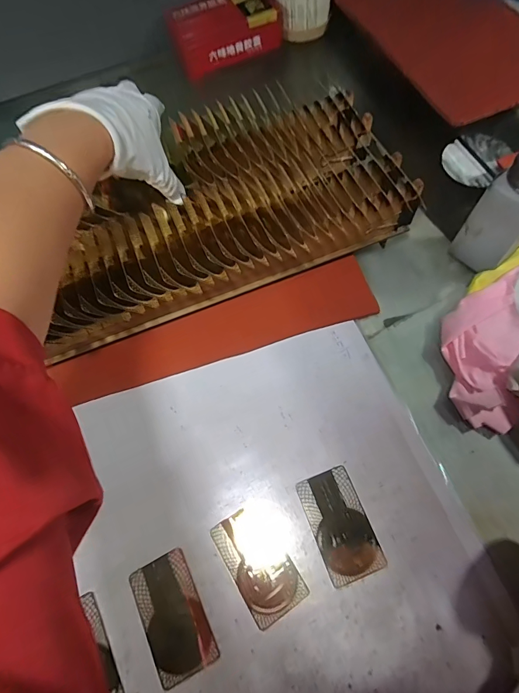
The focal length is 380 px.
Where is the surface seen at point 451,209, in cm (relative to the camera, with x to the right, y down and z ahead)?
(30.7, -21.8, 59.5)

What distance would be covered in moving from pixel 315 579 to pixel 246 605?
0.197ft

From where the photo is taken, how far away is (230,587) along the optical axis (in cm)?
32.3

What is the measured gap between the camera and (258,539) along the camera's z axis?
0.34 meters

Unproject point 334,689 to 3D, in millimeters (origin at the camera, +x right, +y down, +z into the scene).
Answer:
(57, 259, 292)

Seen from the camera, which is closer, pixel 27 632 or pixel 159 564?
pixel 27 632

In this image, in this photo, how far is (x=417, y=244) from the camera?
17.61 inches

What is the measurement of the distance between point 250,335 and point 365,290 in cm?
13.7

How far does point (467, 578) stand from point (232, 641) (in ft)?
0.64

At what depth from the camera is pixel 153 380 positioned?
393 mm

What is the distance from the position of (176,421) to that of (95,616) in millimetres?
167

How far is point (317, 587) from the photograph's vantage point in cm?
31.8

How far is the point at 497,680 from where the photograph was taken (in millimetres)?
284

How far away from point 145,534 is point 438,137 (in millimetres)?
650

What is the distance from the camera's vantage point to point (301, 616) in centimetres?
31.2

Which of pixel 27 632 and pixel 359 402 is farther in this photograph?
pixel 359 402

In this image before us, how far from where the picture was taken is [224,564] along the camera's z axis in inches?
12.99

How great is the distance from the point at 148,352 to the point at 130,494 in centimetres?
13.9

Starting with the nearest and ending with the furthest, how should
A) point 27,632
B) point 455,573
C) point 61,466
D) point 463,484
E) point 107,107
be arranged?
point 27,632 < point 61,466 < point 107,107 < point 455,573 < point 463,484

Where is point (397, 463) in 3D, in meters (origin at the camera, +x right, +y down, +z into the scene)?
(0.128, 0.108, 0.351)

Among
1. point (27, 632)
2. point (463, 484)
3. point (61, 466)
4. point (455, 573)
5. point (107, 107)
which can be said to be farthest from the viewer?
point (463, 484)

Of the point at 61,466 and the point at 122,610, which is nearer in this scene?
the point at 61,466

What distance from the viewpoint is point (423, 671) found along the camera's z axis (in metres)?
0.29
